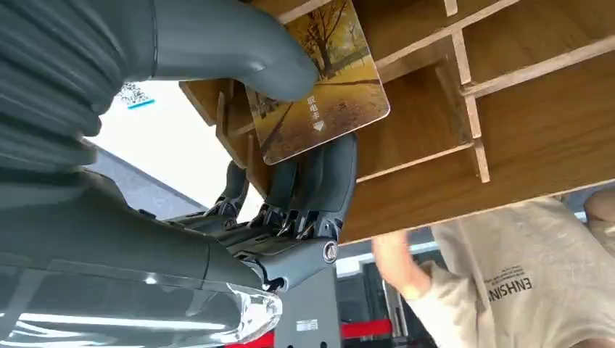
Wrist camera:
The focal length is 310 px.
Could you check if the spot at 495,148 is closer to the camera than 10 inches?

Yes.

